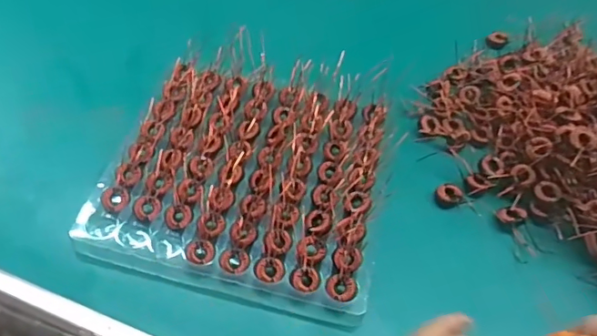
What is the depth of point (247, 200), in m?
0.550
